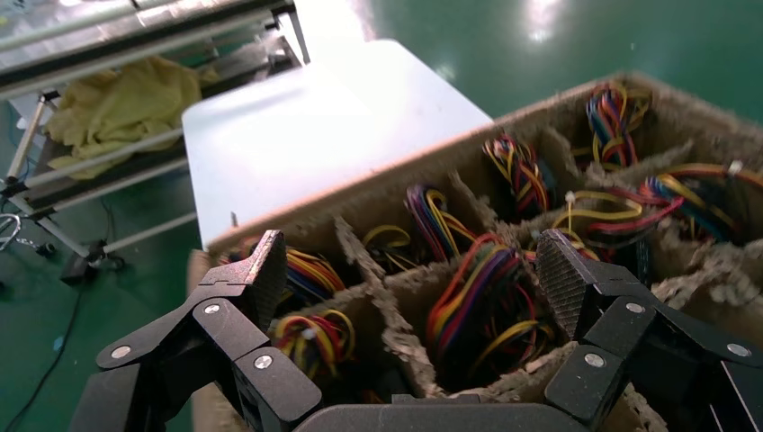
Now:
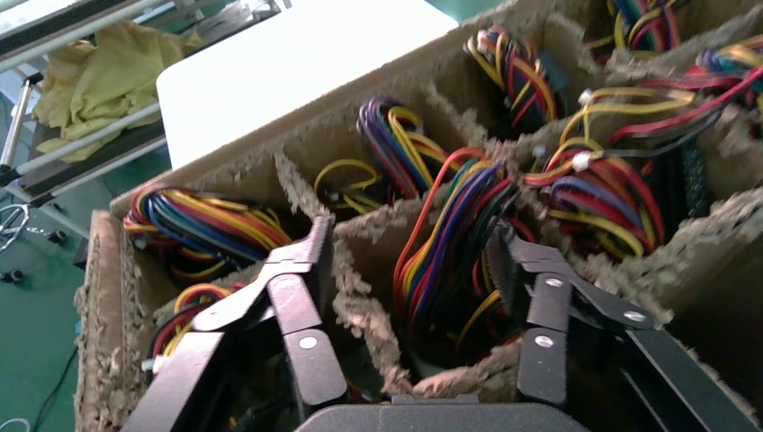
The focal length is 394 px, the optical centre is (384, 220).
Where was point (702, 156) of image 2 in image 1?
[649, 248]
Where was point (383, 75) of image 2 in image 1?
[421, 163]
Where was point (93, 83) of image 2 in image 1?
[112, 108]
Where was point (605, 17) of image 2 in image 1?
[586, 130]
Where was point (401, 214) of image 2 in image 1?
[434, 273]
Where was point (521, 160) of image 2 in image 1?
[522, 240]
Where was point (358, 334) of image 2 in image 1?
[405, 359]
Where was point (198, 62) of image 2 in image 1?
[223, 103]
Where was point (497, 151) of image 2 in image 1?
[505, 232]
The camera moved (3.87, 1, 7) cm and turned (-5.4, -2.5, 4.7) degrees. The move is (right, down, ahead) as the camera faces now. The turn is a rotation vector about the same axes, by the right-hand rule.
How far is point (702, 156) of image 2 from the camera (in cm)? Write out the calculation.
Match in image 1: (649, 248)
Lens distortion: small
Without the rotation = (649, 248) rotated by (5.4, 2.5, -4.7) degrees = (675, 188)
Disparity in y = 188 - 156 = 32 px
Pixels from centre = 188 - 220 = -32 px
Depth = (focal length * move down - pixels from centre * move ahead) / disparity = (394 * 1 - (-32) * 7) / 32 = (394 - (-224)) / 32 = 618 / 32 = 19.3 cm
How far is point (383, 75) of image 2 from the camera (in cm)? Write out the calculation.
Match in image 1: (421, 163)
Lens distortion: small
Without the rotation = (421, 163) rotated by (5.4, 2.5, -4.7) degrees = (433, 120)
Disparity in x = 433 - 383 = 50 px
Pixels from centre = 433 - 384 = 49 px
Depth = (focal length * move right - pixels from centre * move ahead) / disparity = (394 * 3.87 - 49 * 7) / 50 = (1524.78 - 343) / 50 = 1181.78 / 50 = 23.6 cm
